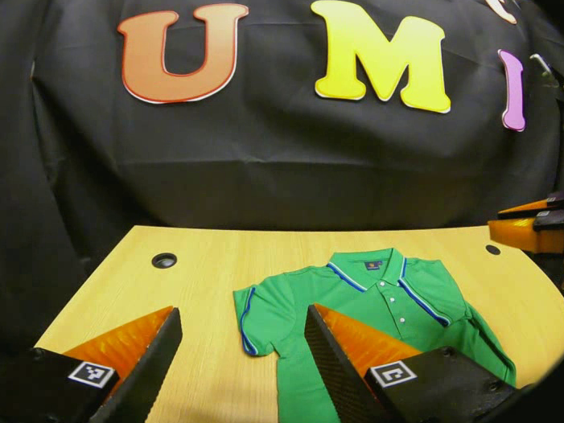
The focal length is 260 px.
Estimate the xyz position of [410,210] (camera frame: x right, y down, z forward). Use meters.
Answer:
(0.329, -0.002, 0.599)

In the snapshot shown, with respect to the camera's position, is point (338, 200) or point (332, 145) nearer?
point (332, 145)

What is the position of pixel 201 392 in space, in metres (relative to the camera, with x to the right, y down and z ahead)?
(-0.080, 0.228, 0.207)

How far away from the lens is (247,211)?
1.890ft

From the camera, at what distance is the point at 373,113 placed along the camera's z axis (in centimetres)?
48.7

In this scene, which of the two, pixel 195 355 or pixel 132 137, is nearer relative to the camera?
pixel 195 355

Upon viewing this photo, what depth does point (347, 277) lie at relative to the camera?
1.427 feet

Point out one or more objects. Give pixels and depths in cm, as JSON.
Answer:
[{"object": "small square black-and-white marker", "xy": [92, 374], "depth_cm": 5.3}]

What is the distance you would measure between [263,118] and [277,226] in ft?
0.912

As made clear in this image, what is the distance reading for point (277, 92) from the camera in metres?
0.466

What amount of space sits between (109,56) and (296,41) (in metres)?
0.413

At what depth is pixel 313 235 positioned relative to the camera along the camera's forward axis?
58.5 centimetres

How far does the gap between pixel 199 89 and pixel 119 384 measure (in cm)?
53.8

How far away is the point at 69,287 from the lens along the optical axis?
48.1cm

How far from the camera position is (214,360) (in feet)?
0.839

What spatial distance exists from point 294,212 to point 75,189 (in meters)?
0.538

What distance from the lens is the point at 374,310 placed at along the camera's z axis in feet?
1.166
